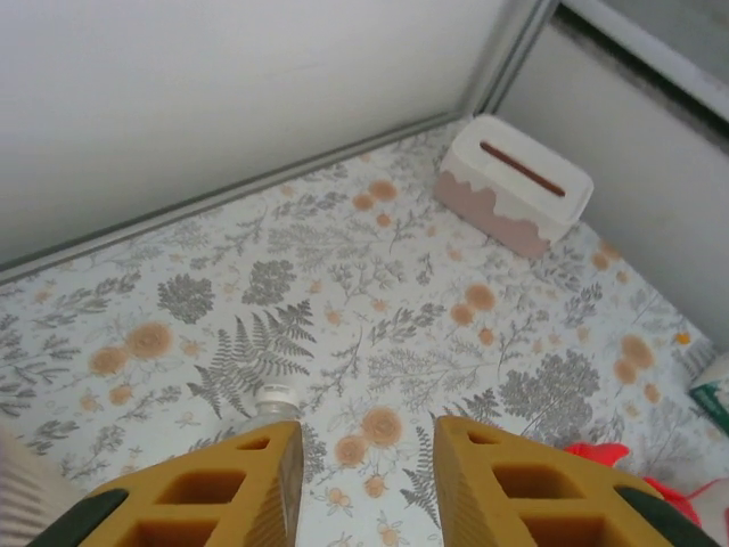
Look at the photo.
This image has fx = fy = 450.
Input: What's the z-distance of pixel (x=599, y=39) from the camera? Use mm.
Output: About 690 millimetres
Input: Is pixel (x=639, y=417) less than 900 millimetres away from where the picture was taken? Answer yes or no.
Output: Yes
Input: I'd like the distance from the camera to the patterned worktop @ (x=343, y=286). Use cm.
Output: About 54 centimetres
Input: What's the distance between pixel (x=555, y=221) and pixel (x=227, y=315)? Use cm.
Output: About 41 centimetres
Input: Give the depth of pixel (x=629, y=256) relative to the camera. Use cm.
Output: About 79 centimetres
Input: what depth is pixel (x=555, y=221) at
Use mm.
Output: About 555 millimetres
